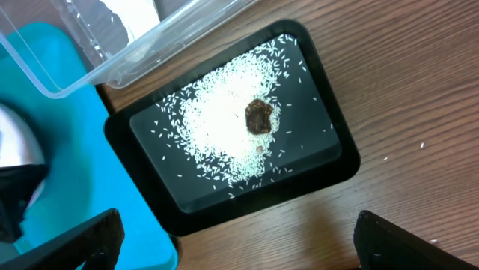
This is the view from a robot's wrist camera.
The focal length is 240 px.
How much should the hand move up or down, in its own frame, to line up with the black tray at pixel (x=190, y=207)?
down by 18.3 cm
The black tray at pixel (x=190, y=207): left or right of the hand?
left
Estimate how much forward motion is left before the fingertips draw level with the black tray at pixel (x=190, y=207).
about 21.7 cm
